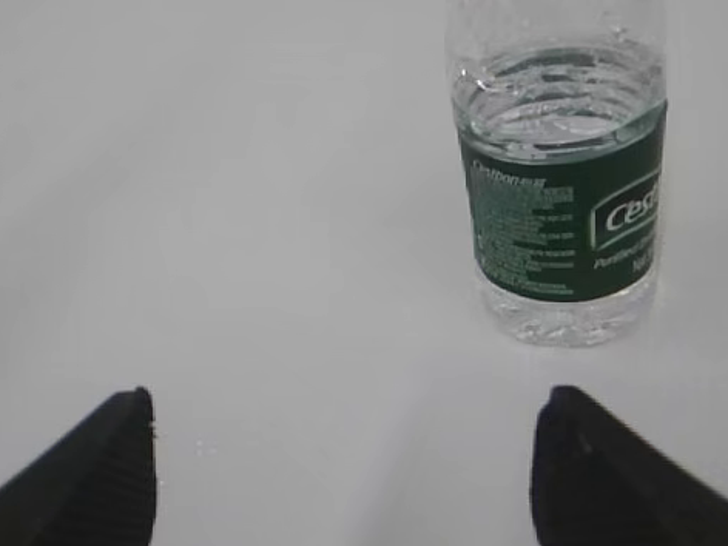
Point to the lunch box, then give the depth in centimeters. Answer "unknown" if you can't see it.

unknown

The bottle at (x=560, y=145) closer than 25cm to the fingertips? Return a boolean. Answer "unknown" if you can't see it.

True

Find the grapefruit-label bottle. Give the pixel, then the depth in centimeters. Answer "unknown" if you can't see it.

unknown

